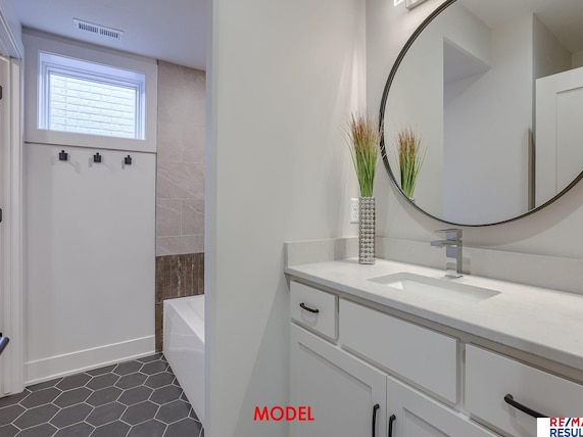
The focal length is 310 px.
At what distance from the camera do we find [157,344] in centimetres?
258

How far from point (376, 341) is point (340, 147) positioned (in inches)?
37.6

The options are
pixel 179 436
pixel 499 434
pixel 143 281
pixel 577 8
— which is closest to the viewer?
pixel 499 434

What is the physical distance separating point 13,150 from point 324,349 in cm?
228

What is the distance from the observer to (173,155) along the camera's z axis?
263 cm

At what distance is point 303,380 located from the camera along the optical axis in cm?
126

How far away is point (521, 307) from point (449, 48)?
113 centimetres

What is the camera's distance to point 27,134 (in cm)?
208

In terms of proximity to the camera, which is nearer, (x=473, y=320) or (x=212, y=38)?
(x=473, y=320)

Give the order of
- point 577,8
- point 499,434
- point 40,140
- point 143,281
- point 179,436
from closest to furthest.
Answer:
point 499,434 → point 577,8 → point 179,436 → point 40,140 → point 143,281

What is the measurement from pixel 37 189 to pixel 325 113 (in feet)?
6.89

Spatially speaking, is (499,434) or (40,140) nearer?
(499,434)

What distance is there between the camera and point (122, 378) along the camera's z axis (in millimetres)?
2185

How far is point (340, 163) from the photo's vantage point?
5.14 feet

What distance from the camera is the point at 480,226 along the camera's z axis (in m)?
1.26

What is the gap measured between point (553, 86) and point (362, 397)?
1.25m

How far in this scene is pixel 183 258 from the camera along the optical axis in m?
2.72

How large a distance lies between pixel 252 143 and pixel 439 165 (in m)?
0.85

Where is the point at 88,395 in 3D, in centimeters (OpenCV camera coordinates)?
(-134, 117, 198)

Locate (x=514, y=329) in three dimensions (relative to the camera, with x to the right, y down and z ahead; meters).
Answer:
(0.50, 0.25, 0.70)

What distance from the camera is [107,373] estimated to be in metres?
2.26

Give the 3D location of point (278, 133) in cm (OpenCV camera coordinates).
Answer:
(-6, -38, 135)
